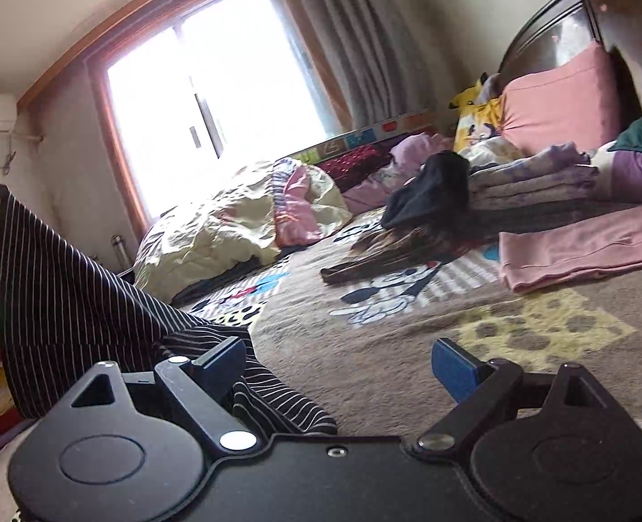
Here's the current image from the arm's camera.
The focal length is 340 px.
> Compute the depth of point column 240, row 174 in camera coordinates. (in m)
That's 1.684 meters.
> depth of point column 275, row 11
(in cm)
Somewhere near 174.6 centimeters.
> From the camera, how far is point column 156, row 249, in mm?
Around 1322 millimeters.
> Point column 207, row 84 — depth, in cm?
The camera is 188.6 centimeters from point column 207, row 84.
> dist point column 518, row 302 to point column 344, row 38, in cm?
About 186.2 centimeters.
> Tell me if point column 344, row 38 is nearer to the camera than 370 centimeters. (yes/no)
Yes.
